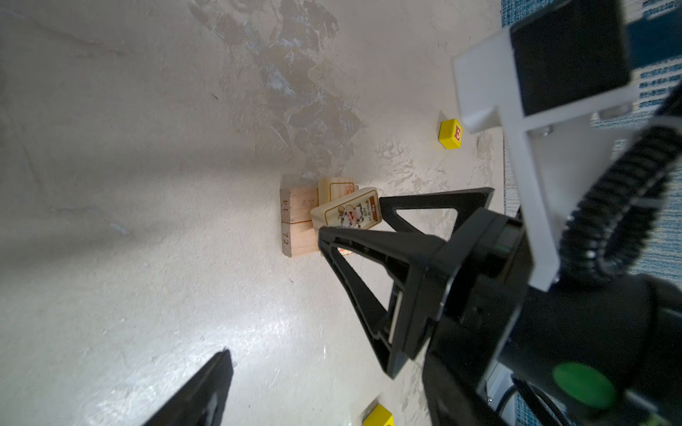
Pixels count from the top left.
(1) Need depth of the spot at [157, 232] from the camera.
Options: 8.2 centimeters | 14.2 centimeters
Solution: 14.2 centimeters
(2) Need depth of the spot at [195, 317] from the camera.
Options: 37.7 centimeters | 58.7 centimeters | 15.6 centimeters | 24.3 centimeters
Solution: 15.6 centimeters
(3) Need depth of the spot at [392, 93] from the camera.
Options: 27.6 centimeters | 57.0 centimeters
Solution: 27.6 centimeters
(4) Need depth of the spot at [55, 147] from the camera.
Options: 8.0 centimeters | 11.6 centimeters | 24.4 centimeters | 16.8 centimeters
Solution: 11.6 centimeters
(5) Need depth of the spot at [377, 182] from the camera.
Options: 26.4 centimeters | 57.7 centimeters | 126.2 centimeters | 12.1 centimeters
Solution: 26.4 centimeters
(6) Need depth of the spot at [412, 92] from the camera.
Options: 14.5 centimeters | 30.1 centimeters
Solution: 30.1 centimeters
